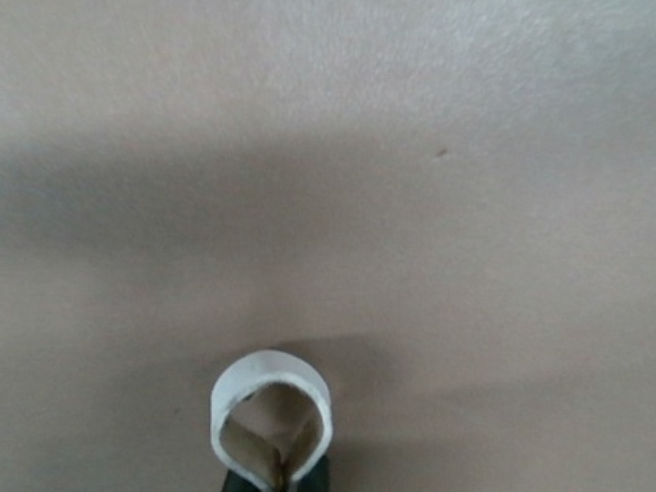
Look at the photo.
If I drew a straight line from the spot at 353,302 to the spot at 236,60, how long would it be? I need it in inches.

approximately 2.6 in

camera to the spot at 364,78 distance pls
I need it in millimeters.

approximately 143 mm

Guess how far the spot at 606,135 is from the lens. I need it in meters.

approximately 0.146 m

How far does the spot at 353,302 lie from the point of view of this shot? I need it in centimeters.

approximately 15.6 cm

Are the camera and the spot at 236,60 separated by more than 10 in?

no

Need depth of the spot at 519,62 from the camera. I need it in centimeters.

approximately 14.2 cm

